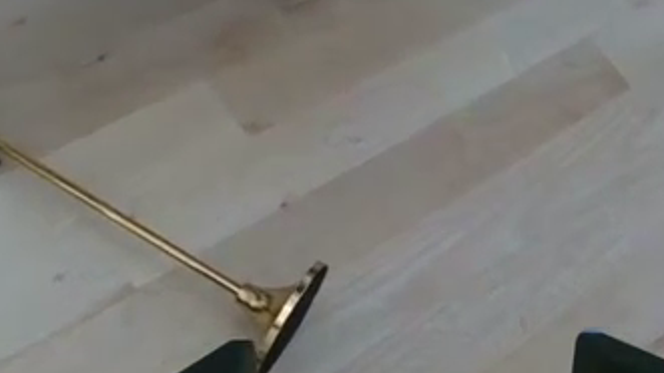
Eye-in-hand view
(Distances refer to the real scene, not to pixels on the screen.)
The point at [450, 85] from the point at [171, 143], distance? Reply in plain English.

Best guess: 183 millimeters.

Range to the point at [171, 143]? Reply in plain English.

That's 382 millimeters.

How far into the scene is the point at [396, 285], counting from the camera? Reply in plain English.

That's 370 millimeters.

